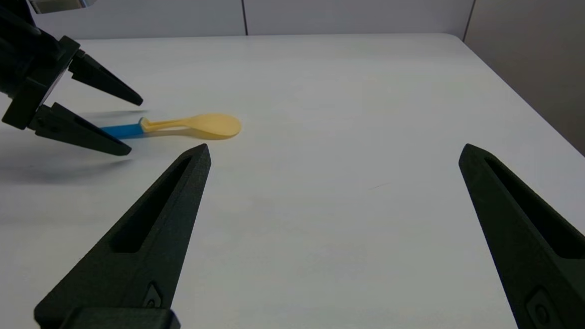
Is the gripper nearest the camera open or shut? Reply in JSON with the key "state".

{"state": "open"}

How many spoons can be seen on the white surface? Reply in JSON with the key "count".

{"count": 1}

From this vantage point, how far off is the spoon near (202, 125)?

Roughly 39.9 cm.

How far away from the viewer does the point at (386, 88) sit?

Roughly 46.3 cm.

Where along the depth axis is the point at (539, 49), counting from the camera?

Roughly 57.9 cm.

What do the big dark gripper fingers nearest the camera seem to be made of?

Black plastic

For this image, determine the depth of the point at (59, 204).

Roughly 33.3 cm.

